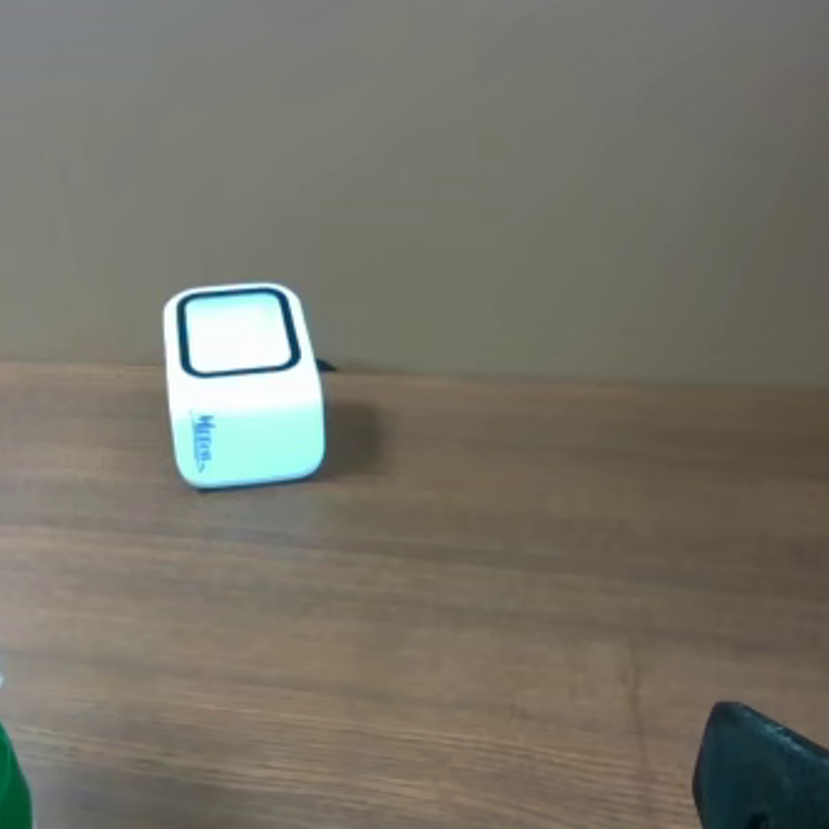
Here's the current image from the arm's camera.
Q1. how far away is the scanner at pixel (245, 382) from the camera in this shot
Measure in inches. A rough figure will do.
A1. 19 inches

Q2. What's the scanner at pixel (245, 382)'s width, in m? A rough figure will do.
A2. 0.09 metres

